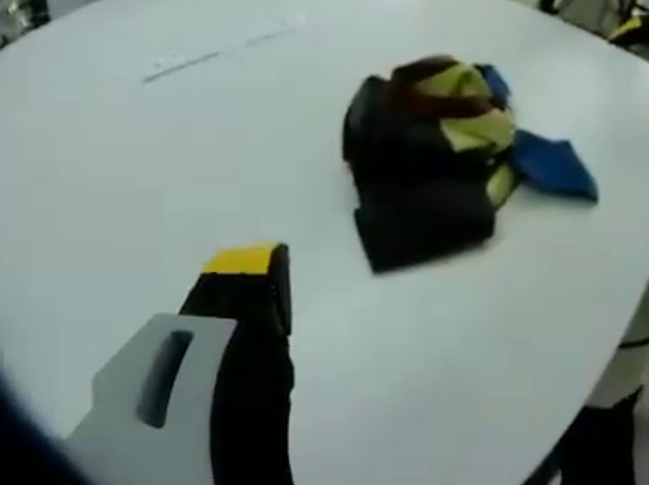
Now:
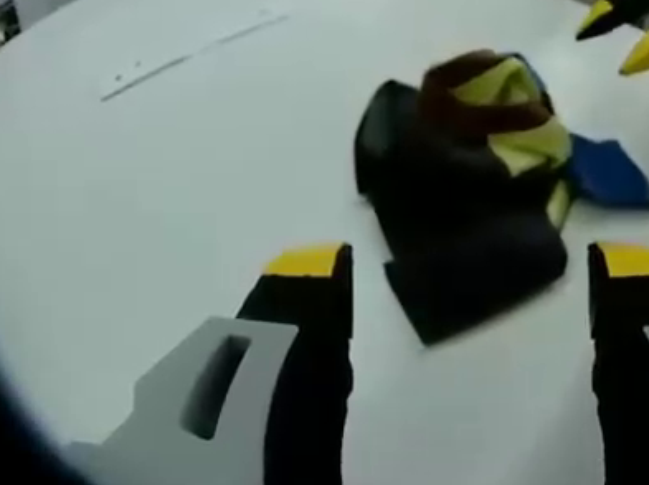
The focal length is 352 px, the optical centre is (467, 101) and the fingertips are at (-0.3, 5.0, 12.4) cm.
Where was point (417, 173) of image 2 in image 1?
[382, 142]
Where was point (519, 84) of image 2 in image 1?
[469, 82]
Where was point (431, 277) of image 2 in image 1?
[385, 222]
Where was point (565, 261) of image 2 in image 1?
[493, 226]
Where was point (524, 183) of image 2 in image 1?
[467, 161]
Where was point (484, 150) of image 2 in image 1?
[436, 130]
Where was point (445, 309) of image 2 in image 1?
[393, 247]
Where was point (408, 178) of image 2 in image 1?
[376, 147]
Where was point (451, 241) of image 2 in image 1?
[404, 197]
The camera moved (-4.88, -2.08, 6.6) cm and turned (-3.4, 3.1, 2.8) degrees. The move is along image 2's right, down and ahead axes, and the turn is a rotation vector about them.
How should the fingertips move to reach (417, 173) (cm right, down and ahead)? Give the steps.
In image 1: (382, 142)
Lens distortion: small
Without the rotation = (382, 142) rotated by (3.4, -3.1, -2.8) degrees = (364, 126)
Parallax in x = 364 − 417 = -53 px
Pixels from centre = 364 − 467 = -103 px
Depth = (focal length × move right − pixels from centre × move ahead) ÷ parallax = (352 × (-4.88) − (-103) × 6.6) ÷ (-53) = (-1717.76 − (-679.8)) ÷ (-53) = -1037.96 ÷ (-53) = 19.6 cm
Right of the camera = (x − centre x) × depth ÷ focal length = (417 − 467) × 19.6 ÷ 352 = -2.8 cm
Down from the camera = (y − centre y) × depth ÷ focal length = (173 − 101) × 19.6 ÷ 352 = 4.0 cm
Offset = (right, down, depth) − fingertips = (-2.8, 4.0, 19.6) − (-0.3, 5.0, 12.4) = (-2.5, -1.0, 7.2) cm
Between the fingers? no
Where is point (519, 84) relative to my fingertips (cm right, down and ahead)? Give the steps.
In image 1: (469, 82)
Lens distortion: small
Without the rotation = (469, 82) rotated by (3.4, -3.1, -2.8) degrees = (448, 61)
Parallax in x = 448 − 519 = -71 px
Pixels from centre = 448 − 467 = -19 px
Depth = (focal length × move right − pixels from centre × move ahead) ÷ parallax = (352 × (-4.88) − (-19) × 6.6) ÷ (-71) = (-1717.76 − (-125.4)) ÷ (-71) = -1592.36 ÷ (-71) = 22.4 cm
Right of the camera = (x − centre x) × depth ÷ focal length = (519 − 467) × 22.4 ÷ 352 = 3.3 cm
Down from the camera = (y − centre y) × depth ÷ focal length = (84 − 101) × 22.4 ÷ 352 = -1.1 cm
Offset = (right, down, depth) − fingertips = (3.3, -1.1, 22.4) − (-0.3, 5.0, 12.4) = (3.6, -6.1, 10.0) cm
Between the fingers? no
